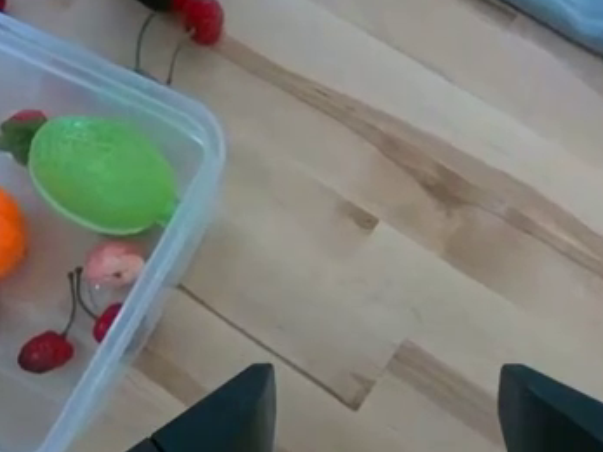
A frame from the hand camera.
(1) If I'm looking through this camera, how far away is the green ball seen at 105,179 in inches?
Solution: 9.8
(2) What's the actual width across the green ball seen at 105,179 in inches?
Solution: 2.5
